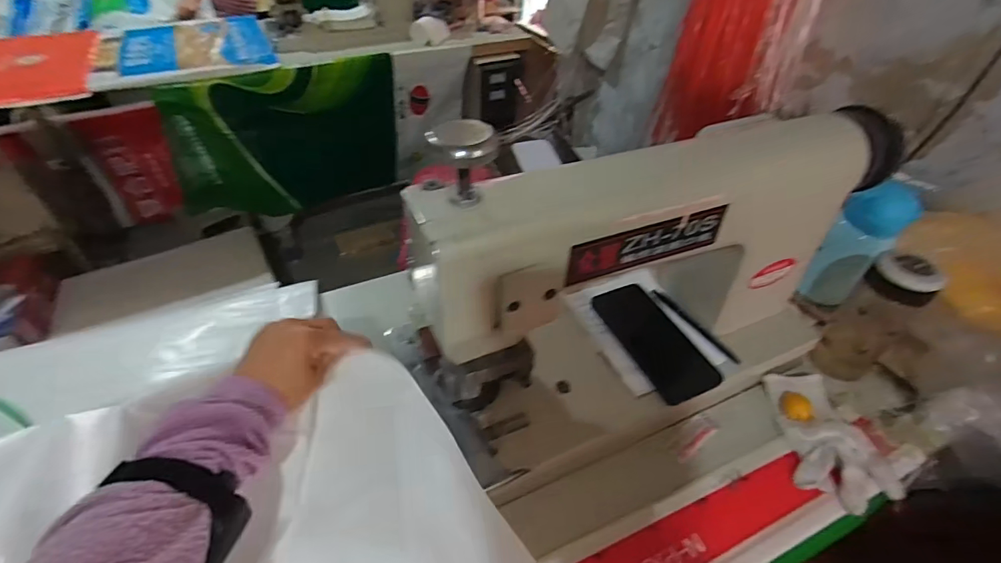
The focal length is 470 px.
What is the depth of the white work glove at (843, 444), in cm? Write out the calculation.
Endpoints: (763, 379), (867, 507)
Physical span ≈ 18.5 cm
Span in pixels = √((867 - 763)² + (507 - 379)²) = 165 px
Distance from the camera = focal length · physical span / span in pixels = 470 · 18.5 / 165 = 52.7 cm
